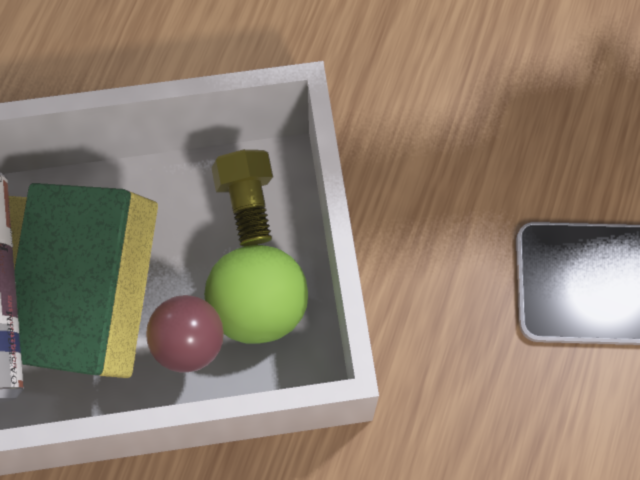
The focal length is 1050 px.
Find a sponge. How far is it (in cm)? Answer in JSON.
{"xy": [82, 277], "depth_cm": 56.2}
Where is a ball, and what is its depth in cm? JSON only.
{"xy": [184, 333], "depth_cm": 56.2}
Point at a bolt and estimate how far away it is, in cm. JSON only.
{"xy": [246, 191], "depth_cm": 59.7}
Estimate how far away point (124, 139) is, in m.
0.65
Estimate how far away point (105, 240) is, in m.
0.56
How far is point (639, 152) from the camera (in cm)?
67.6
